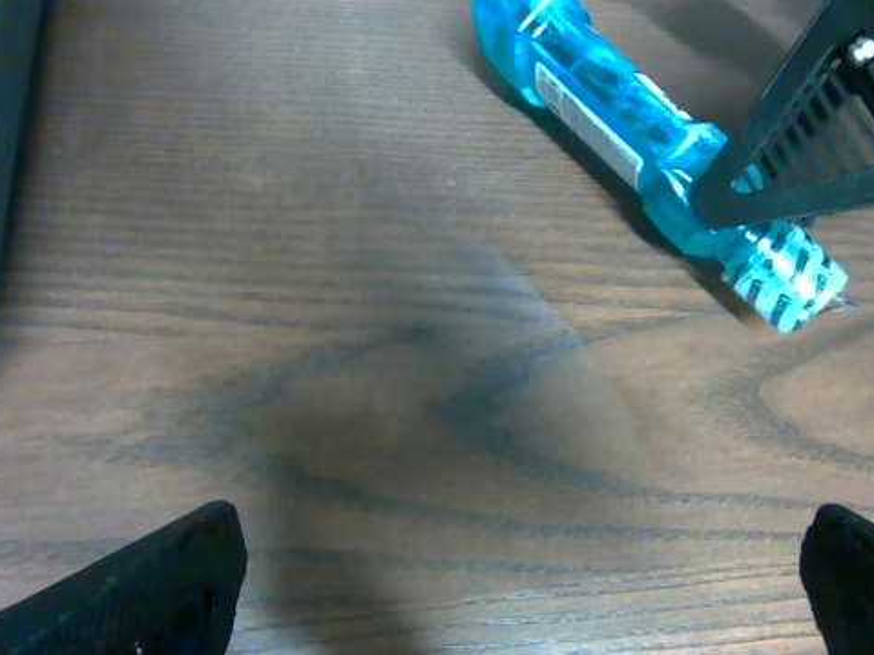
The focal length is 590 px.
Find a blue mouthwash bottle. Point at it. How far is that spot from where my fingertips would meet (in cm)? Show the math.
Where the fingertips would meet: at (513, 537), depth ~ 9.5 cm
Blue mouthwash bottle: at (573, 77), depth ~ 22.9 cm
Forward = object depth - fingertip depth = 22.9 - 9.5 = 13.4 cm
Right of the fingertips ~ 2.2 cm
Down from the fingertips ~ -13.0 cm
Straight-line distance = sqrt(forward**2 + right**2 + down**2) = sqrt(13.4**2 + 2.2**2 + (-13.0)**2) = 18.8 cm
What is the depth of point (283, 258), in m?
0.228
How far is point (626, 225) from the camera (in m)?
0.260
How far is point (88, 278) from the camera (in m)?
0.212
